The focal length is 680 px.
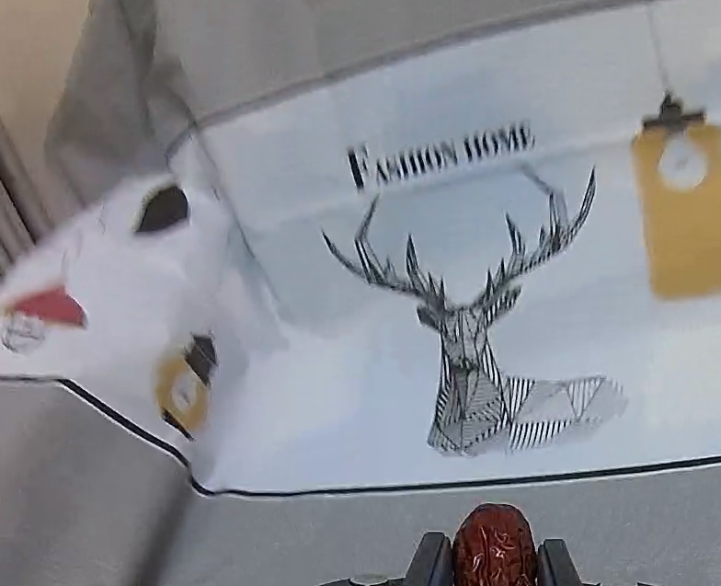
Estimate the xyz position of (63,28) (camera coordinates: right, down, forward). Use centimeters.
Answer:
(-39.0, -34.4, 78.3)

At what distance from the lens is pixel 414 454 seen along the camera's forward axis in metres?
0.423

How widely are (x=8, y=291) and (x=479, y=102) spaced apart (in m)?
0.365

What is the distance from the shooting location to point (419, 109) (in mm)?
458

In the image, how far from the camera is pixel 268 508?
1.408 feet

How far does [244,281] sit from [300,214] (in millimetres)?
73

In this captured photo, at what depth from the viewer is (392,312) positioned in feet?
1.653

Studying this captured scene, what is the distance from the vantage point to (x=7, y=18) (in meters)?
0.808

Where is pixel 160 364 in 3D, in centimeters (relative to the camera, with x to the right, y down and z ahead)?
(-13.5, 4.4, 44.8)

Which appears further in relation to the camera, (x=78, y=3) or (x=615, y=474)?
(x=78, y=3)

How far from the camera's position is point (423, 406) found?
0.456m

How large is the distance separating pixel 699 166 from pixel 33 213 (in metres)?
0.872

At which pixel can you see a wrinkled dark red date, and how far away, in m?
(495, 572), 0.125 m

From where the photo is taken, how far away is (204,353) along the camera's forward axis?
1.599 feet

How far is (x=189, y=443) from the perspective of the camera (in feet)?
1.483

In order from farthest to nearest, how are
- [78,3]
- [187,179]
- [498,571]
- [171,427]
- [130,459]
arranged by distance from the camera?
[78,3] → [187,179] → [171,427] → [130,459] → [498,571]

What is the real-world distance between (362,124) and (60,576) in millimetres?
346

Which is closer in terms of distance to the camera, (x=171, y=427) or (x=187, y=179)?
(x=171, y=427)
